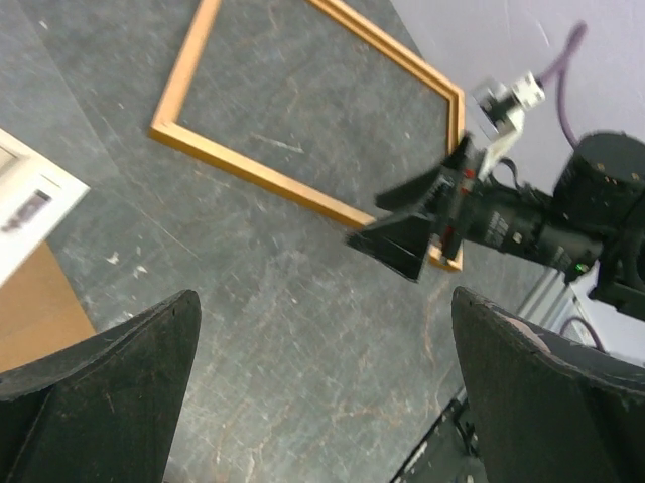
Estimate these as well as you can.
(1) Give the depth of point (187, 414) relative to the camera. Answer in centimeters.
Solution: 38.3 cm
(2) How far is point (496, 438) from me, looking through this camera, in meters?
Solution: 0.108 m
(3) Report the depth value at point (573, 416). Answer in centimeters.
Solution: 7.3 cm
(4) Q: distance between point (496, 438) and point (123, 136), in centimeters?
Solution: 41.9 cm
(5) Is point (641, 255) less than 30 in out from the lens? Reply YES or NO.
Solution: YES
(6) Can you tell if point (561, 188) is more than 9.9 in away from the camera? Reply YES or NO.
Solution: YES
